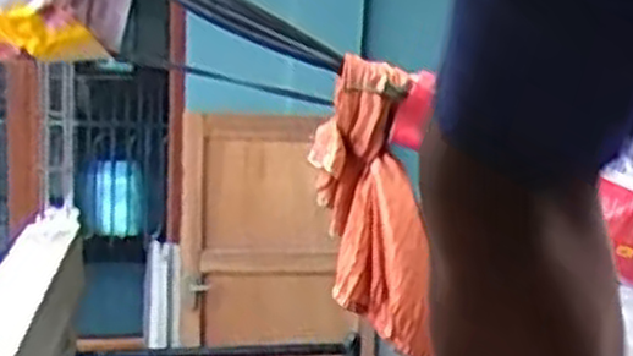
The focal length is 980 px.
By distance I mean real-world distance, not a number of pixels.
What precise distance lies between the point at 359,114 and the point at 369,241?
0.187 meters

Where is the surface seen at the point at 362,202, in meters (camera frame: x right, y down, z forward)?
(0.065, 0.035, 1.388)

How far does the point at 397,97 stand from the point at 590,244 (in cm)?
98.4

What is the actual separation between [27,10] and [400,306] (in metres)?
0.636

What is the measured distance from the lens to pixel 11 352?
1896 millimetres

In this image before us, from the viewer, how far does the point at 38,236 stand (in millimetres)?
2649

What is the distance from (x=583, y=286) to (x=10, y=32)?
1036 millimetres

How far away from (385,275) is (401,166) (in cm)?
15.8

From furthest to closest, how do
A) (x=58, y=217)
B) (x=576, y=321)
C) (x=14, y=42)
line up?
(x=58, y=217) > (x=14, y=42) > (x=576, y=321)

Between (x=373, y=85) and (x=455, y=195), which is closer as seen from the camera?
(x=455, y=195)

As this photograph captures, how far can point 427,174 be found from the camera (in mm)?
414

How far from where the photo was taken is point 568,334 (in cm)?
38.7

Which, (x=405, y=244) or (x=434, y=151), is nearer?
(x=434, y=151)

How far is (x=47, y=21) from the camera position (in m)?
1.280

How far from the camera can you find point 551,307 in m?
0.391

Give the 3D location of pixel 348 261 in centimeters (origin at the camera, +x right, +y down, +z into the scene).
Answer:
(4.7, 12.0, 141.3)

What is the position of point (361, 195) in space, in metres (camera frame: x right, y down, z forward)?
(0.063, 0.024, 1.384)

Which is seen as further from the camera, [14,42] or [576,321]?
[14,42]

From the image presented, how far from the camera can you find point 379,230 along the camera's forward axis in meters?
1.389

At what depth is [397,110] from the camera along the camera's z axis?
1.374 m

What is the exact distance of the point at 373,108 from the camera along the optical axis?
4.450ft

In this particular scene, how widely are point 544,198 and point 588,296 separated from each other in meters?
0.044

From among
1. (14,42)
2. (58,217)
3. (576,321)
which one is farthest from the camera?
(58,217)
